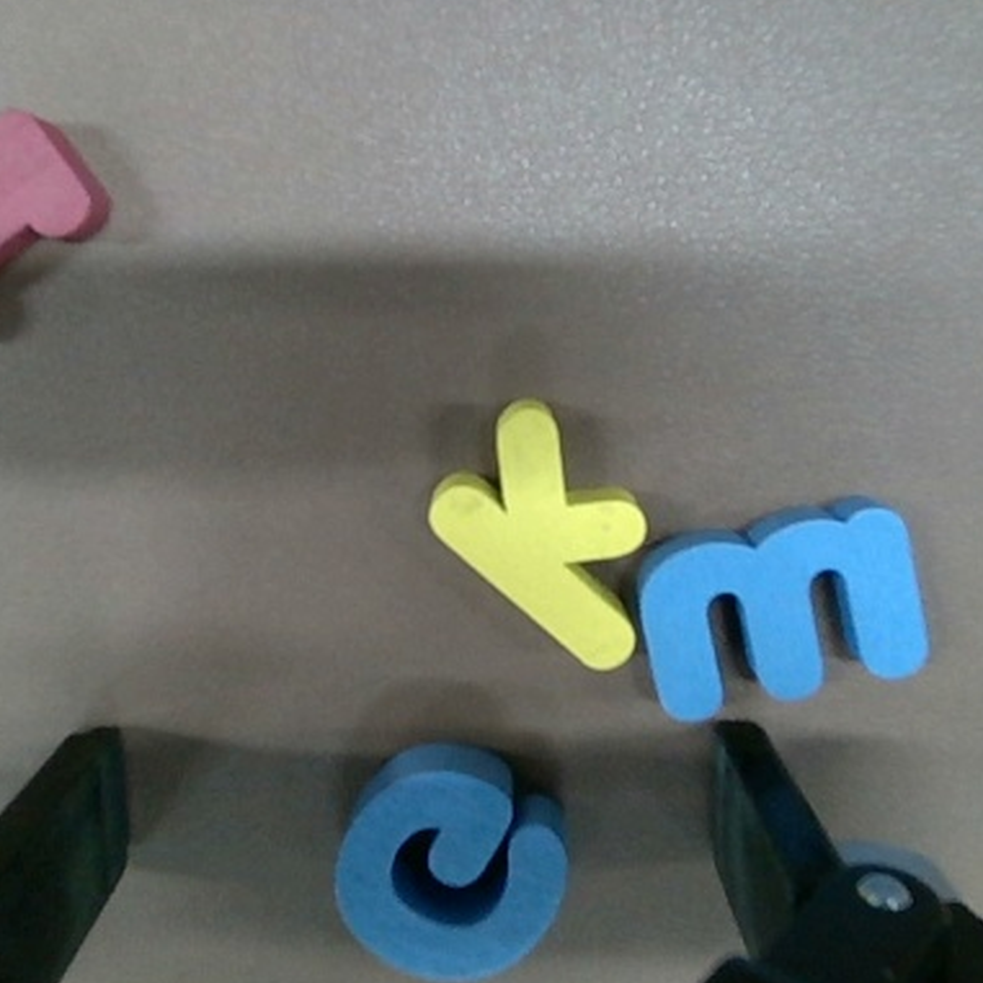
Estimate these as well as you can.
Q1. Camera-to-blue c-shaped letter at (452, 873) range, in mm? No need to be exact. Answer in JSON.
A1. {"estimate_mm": 134}

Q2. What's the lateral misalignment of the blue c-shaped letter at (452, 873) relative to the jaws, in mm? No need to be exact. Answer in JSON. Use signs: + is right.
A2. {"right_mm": 6}

